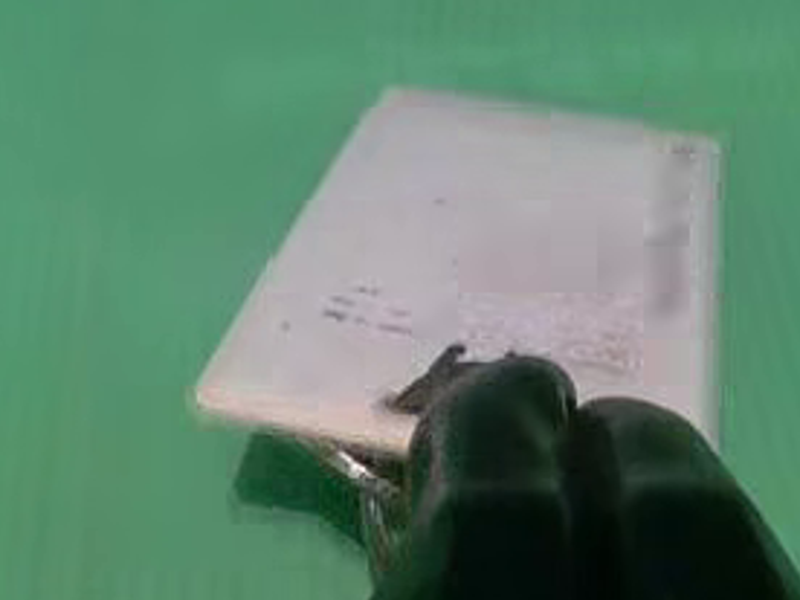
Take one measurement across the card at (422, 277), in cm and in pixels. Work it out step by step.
Actual size ~ 5.6 cm
Endpoints: (260, 275), (718, 281)
Apparent size = sqrt((718 - 260)**2 + (281 - 275)**2) = 458 px
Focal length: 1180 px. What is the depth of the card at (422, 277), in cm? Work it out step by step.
Distance = focal length * actual size / apparent size = 1180 * 5.6 / 458 = 14.4 cm
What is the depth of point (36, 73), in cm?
19.3
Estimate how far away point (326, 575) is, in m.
0.149
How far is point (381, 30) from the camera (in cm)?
19.7
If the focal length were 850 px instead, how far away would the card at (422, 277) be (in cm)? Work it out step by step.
Distance = focal length * actual size / apparent size = 850 * 5.6 / 458 = 10.4 cm
